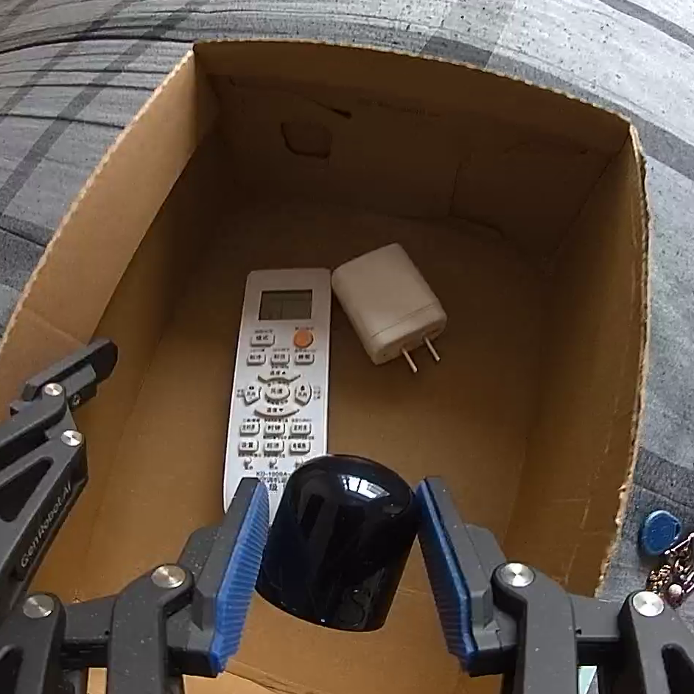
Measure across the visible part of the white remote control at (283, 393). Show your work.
True span ≈ 4.6 cm
Endpoints: (233, 389), (326, 397)
Apparent span = sqrt((326 - 233)^2 + (397 - 389)^2) = 93 px
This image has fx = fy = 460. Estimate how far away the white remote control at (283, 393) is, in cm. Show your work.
Distance from the camera = focal length * true span / apparent span = 460 * 4.6 / 93 = 22.8 cm
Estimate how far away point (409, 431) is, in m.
0.226
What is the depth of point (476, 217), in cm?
24.5
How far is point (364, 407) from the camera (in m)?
0.230
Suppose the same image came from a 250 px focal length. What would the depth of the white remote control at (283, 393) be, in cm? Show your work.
Distance from the camera = focal length * true span / apparent span = 250 * 4.6 / 93 = 12.4 cm
